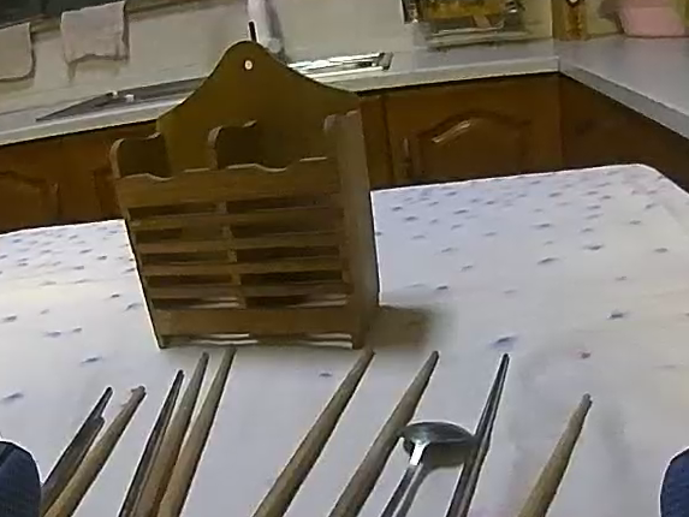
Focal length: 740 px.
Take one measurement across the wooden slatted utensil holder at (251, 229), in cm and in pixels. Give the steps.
Actual size ≈ 18.8 cm
Edge pixels: (226, 49), (258, 343)
Apparent size = sqrt((258 - 226)^2 + (343 - 49)^2) = 296 px
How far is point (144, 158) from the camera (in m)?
0.463
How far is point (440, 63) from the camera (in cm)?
151.5
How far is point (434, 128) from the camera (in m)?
1.441
